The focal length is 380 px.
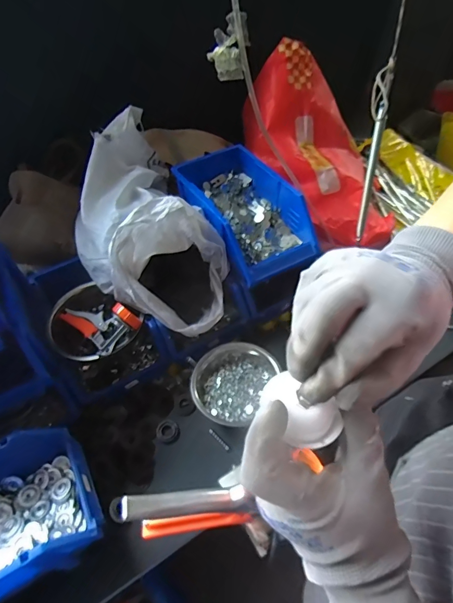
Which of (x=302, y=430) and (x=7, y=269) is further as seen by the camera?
(x=7, y=269)

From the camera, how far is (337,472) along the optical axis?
21.8 cm

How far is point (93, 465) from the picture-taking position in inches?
27.42

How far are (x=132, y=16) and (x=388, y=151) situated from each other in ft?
2.82

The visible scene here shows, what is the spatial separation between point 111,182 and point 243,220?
31.9cm

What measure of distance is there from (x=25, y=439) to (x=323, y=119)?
101.1 cm

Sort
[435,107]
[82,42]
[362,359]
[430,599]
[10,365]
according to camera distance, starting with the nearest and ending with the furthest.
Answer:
[362,359] < [430,599] < [10,365] < [82,42] < [435,107]

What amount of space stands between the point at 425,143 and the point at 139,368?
67.75 inches

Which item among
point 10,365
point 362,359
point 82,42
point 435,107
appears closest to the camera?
point 362,359

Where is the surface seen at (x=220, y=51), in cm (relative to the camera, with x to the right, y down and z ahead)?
(-0.9, -39.3, 58.9)

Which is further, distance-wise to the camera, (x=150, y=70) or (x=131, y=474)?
(x=150, y=70)

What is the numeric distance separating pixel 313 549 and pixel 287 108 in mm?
1008

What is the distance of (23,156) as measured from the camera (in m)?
0.96

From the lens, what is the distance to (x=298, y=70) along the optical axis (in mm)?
969

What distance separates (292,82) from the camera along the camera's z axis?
38.34 inches

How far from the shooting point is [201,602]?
1.07 m

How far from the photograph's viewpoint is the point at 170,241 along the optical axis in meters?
0.77

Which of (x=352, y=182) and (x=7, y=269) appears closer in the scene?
(x=7, y=269)

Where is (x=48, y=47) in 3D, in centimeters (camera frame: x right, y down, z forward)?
(-41.6, -59.5, 87.9)

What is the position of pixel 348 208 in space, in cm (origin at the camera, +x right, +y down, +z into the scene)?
(30.6, -23.4, 94.1)

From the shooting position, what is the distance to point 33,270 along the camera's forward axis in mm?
902

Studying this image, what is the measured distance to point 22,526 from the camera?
2.031 ft

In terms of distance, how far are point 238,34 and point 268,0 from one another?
104.2 centimetres
